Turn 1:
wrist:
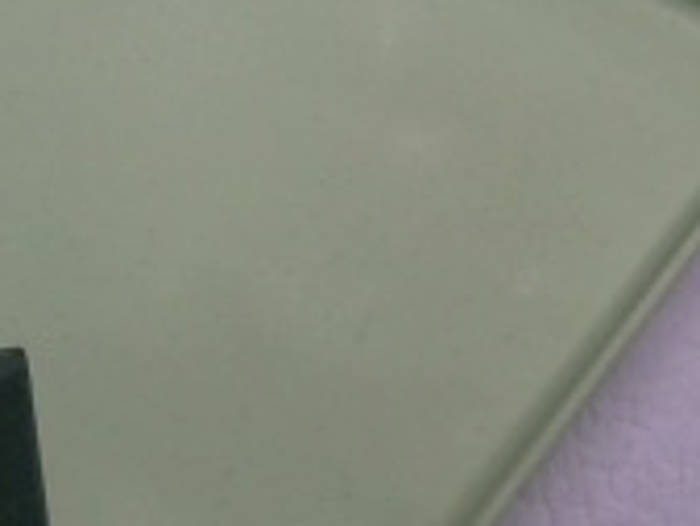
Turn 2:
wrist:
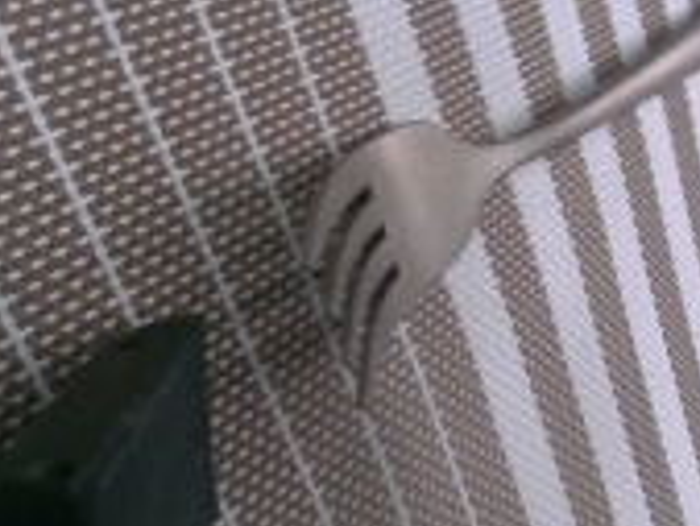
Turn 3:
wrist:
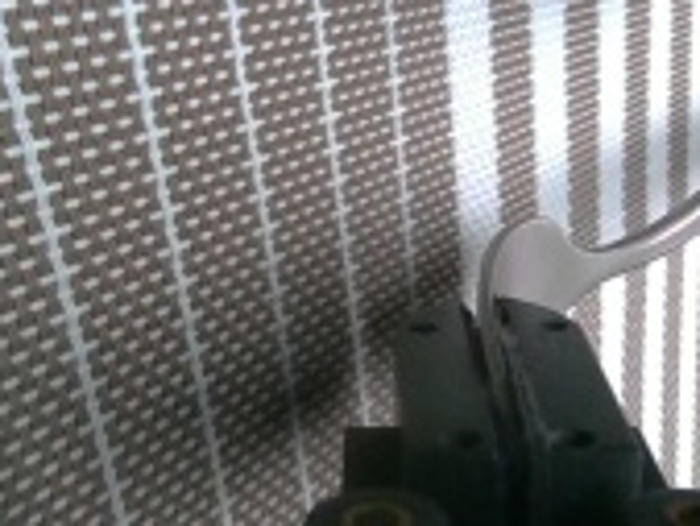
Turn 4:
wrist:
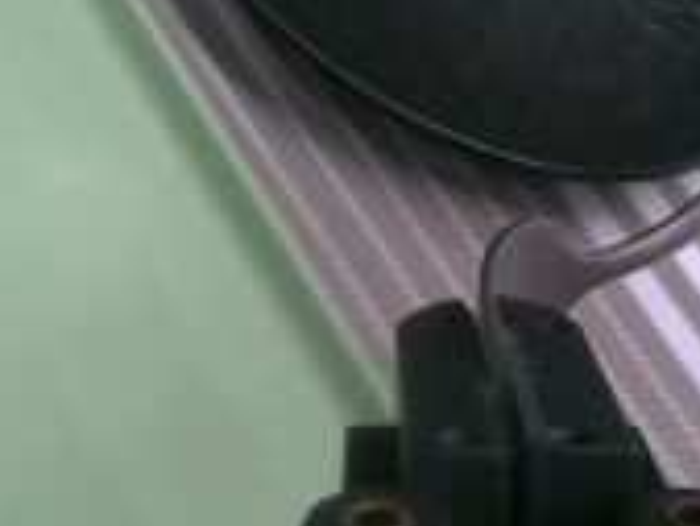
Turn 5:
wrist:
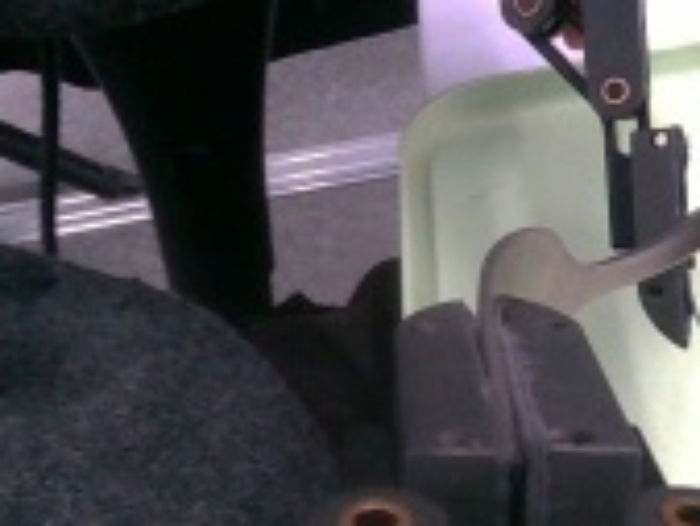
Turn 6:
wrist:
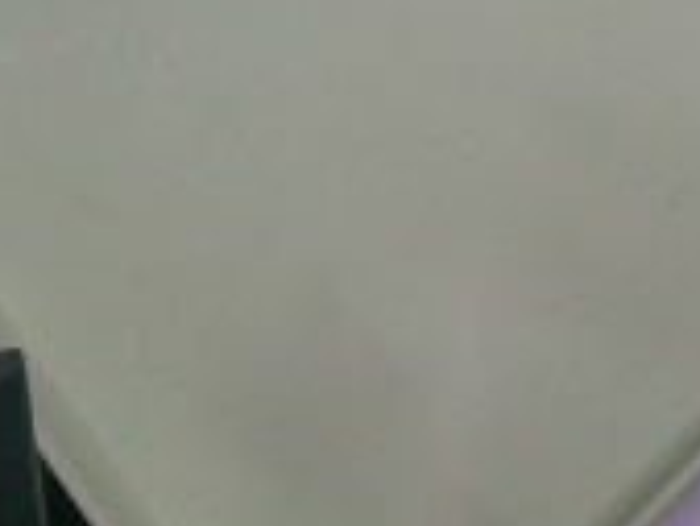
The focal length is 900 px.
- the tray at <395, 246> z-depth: 21.0 centimeters
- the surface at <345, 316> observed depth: 20.2 centimeters
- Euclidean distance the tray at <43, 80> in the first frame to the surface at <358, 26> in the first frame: 8.0 centimeters
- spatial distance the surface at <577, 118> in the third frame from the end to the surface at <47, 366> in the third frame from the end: 15.6 centimeters
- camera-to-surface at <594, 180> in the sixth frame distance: 21.0 centimeters
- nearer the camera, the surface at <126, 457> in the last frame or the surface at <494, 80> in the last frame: the surface at <126, 457> in the last frame
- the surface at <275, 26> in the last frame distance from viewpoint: 25.6 centimeters
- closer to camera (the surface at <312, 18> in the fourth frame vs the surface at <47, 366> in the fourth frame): the surface at <47, 366> in the fourth frame
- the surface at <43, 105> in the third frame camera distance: 7.8 centimeters
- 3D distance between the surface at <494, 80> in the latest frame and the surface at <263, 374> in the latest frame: 9.6 centimeters
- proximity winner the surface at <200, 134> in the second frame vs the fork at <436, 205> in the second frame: the surface at <200, 134> in the second frame
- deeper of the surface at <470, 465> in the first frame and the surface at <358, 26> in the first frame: the surface at <358, 26> in the first frame
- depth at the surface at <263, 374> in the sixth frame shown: 19.7 centimeters
